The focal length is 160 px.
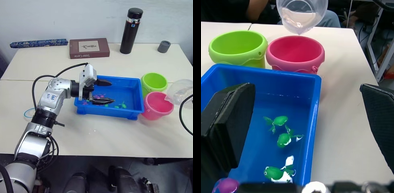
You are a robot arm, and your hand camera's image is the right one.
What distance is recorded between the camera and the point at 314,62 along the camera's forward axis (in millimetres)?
284

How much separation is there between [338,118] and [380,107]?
0.748ft

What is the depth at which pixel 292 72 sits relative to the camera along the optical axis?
0.911 ft

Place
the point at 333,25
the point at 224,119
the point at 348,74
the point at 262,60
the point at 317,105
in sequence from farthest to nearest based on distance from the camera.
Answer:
1. the point at 333,25
2. the point at 348,74
3. the point at 262,60
4. the point at 317,105
5. the point at 224,119

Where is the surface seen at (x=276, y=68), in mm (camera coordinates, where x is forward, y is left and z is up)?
(295, 38, 51)

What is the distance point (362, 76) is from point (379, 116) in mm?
359

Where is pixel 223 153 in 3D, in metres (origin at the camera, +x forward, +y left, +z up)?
(0.064, 0.030, -0.023)

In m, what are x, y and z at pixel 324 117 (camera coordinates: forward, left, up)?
(0.300, -0.052, -0.040)

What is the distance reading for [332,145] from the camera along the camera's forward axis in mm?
257

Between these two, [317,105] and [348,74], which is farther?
[348,74]

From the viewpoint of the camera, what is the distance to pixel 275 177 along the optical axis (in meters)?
0.200

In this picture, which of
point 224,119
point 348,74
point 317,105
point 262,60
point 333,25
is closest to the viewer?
point 224,119

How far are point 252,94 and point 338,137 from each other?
21.4cm

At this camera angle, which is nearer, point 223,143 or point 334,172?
point 223,143

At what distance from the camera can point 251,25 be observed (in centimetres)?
63.1

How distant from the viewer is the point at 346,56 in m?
0.488

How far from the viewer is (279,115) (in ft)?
0.961

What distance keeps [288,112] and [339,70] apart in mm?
212

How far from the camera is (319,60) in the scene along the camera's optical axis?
29.2 cm

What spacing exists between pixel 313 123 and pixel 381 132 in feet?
0.419

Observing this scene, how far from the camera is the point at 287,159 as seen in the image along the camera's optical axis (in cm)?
23.1

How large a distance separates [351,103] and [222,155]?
12.17 inches

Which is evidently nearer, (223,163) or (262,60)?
(223,163)
